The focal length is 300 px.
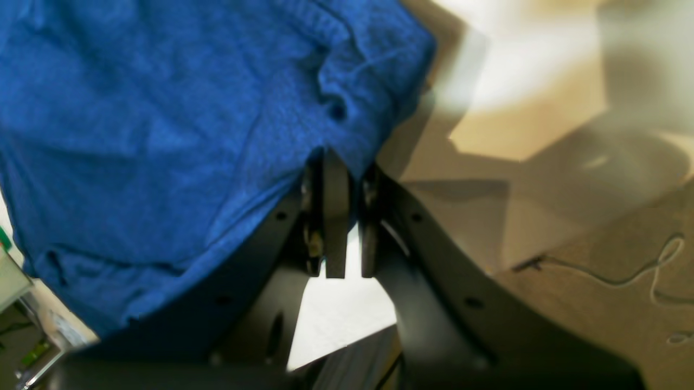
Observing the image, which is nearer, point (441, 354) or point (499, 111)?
point (441, 354)

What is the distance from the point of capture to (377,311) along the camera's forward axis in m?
0.169

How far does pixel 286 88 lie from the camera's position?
112 mm

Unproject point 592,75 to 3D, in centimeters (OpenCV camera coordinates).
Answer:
(6.7, -3.3, 8.0)

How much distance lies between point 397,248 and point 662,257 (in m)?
1.014

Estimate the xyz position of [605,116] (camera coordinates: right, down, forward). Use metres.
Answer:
(0.074, -0.022, 0.084)

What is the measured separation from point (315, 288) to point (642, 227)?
0.909 m

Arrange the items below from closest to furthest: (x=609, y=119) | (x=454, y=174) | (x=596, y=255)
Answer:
(x=609, y=119), (x=454, y=174), (x=596, y=255)

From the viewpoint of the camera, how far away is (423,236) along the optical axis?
74 mm

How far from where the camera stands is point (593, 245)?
783 millimetres

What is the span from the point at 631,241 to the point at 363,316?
0.907 meters

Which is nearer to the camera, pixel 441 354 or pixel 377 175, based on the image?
pixel 441 354

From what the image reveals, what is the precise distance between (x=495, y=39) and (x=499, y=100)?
0.018 metres

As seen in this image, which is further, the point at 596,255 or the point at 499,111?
the point at 596,255

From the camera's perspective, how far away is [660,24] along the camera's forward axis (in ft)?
0.226

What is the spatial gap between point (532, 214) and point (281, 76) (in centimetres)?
10.6

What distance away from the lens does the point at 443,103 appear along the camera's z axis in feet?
0.331

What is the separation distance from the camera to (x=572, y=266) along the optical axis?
2.736ft

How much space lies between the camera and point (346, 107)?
0.097 metres

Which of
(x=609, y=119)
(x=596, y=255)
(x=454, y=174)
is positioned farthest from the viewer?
(x=596, y=255)

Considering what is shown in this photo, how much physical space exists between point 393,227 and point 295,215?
0.091 ft

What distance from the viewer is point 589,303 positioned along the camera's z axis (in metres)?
0.867

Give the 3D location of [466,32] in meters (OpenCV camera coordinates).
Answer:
(0.035, -0.049, 0.088)
